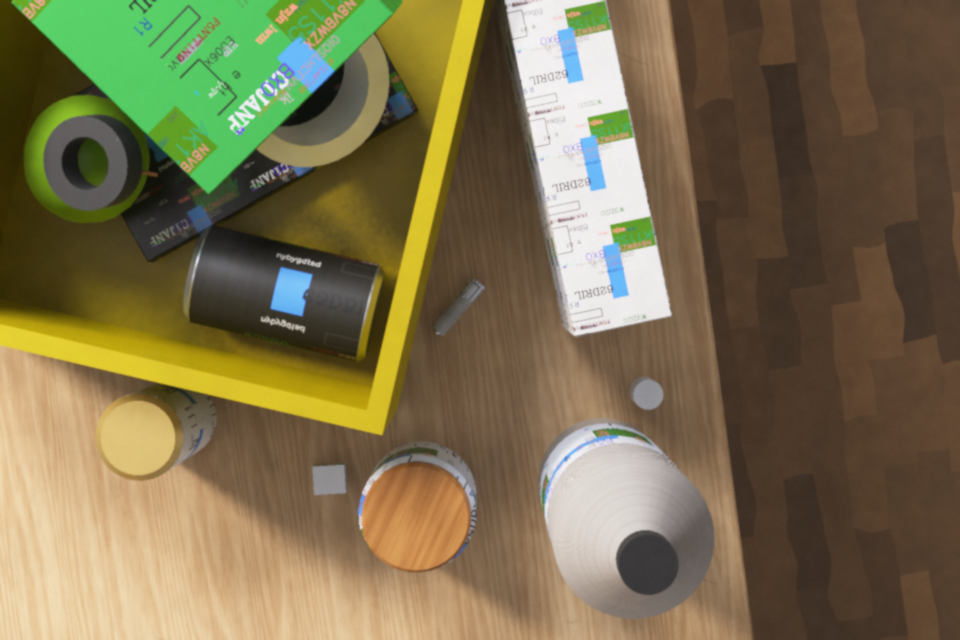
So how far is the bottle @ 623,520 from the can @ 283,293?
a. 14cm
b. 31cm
b.

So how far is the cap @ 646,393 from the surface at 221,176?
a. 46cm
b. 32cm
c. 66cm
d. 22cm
b.

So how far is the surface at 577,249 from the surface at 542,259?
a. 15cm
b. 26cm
a.

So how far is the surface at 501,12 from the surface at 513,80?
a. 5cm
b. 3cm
a.

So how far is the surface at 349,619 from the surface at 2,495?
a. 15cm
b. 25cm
b.

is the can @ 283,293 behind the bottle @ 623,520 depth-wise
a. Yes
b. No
a.

